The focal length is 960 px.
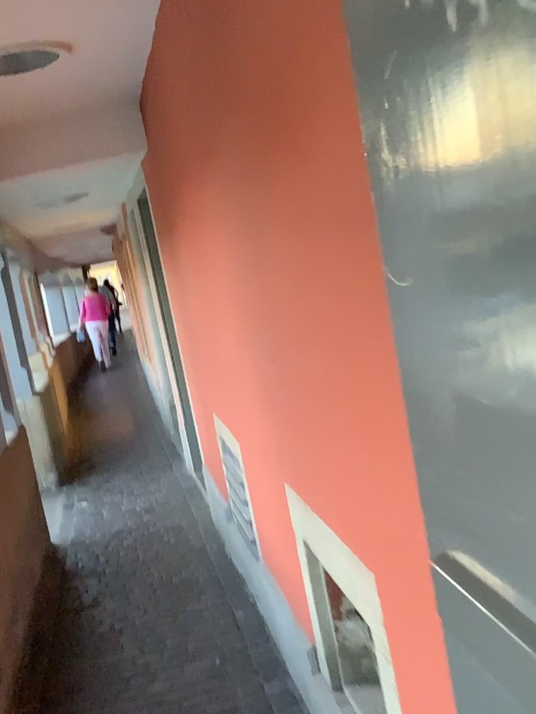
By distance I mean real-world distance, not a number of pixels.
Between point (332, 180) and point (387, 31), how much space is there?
443 mm

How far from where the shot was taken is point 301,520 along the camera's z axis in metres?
2.44

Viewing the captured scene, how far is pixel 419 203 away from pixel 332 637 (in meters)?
1.78

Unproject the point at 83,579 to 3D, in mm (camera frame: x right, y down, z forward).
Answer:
(-905, 1093, 4648)

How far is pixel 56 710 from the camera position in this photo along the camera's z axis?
327cm

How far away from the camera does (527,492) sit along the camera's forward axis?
2.46 feet

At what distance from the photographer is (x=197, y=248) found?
10.1 ft

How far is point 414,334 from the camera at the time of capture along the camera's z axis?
97cm

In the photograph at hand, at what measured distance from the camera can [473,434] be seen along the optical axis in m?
0.85

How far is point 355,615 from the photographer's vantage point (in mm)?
2337

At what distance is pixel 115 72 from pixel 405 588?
2.72 m

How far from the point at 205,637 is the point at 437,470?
2.88m

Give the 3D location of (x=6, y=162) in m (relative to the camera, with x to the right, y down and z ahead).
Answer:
(-1.29, -0.96, 4.75)

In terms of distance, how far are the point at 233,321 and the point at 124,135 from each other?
7.56 feet

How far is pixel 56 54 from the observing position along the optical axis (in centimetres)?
331

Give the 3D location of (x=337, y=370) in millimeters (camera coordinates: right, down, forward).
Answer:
(116, 24, 1630)

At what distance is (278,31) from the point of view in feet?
5.04
